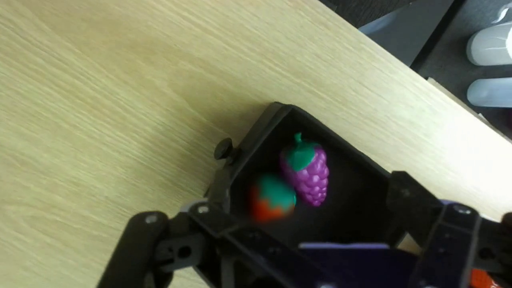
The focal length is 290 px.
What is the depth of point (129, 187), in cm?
30.4
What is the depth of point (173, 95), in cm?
29.3
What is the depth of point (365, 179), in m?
0.328
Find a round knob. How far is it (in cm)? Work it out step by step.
Location: (225, 146)
Endpoints: (214, 158), (231, 141)
Span in the image = √((231 − 214)² + (158 − 141)²) = 24 px
True span ≈ 2.2 cm
Distance from the camera = focal length × true span / span in the image = 290 × 2.2 / 24 = 26.6 cm
